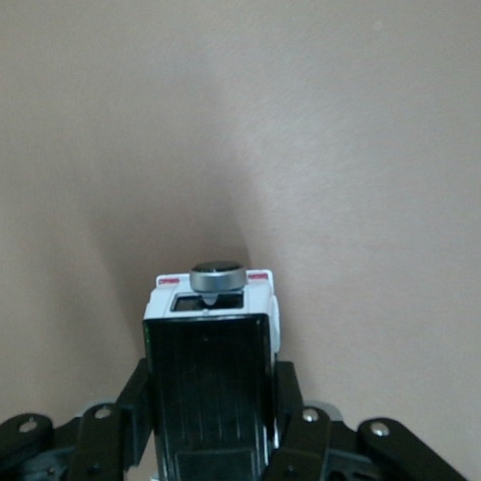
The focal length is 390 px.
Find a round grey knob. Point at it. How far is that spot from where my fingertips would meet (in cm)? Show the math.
Where the fingertips would meet: pixel (219, 383), depth: about 16.4 cm
Round grey knob: pixel (218, 276), depth: about 14.7 cm
Forward = object depth - fingertip depth = 14.7 - 16.4 = -1.7 cm
Right of the fingertips: about 0.1 cm
Down from the fingertips: about -4.7 cm
Distance = sqrt(forward^2 + right^2 + down^2) = sqrt((-1.7)^2 + 0.1^2 + (-4.7)^2) = 5.0 cm
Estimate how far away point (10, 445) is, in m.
0.10
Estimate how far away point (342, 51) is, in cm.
19.3
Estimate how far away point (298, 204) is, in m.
0.20
